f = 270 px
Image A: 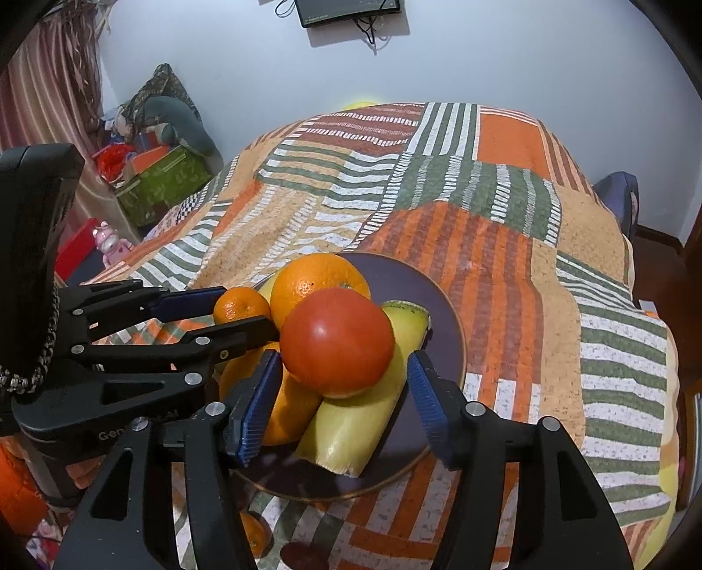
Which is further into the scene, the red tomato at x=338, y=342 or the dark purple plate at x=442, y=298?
The more distant is the dark purple plate.

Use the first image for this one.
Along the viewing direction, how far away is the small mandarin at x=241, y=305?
I'd estimate 15.4 cm.

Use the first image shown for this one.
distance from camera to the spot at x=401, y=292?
Close to 19.4 cm.

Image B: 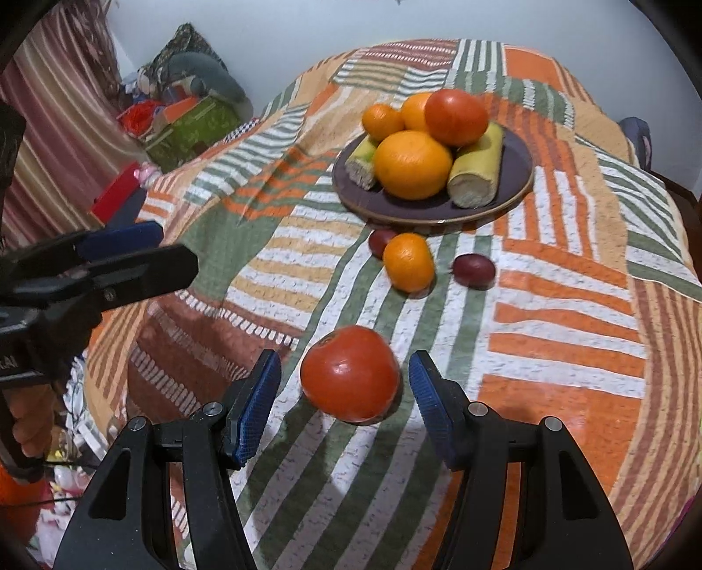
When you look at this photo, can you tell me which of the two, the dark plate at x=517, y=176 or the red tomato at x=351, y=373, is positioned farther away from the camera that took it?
The dark plate is further.

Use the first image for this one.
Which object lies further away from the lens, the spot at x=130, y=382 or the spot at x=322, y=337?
It's the spot at x=322, y=337.

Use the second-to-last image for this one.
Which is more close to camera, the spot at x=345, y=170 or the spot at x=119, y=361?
The spot at x=119, y=361, by the look of it.

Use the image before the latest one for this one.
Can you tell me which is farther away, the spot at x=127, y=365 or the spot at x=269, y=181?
The spot at x=269, y=181 is deeper.

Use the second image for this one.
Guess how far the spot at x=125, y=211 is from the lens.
I'd estimate 72.9 cm.

